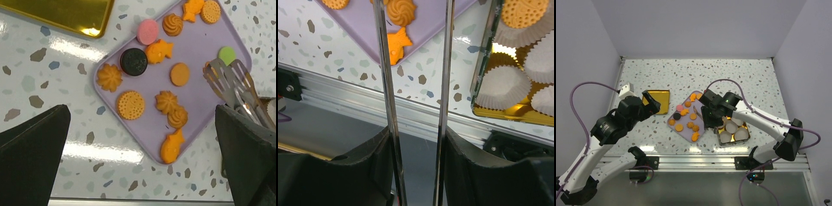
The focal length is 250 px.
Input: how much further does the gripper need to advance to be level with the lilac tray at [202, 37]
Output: Around 29.8 cm.
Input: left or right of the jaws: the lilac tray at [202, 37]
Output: Right.
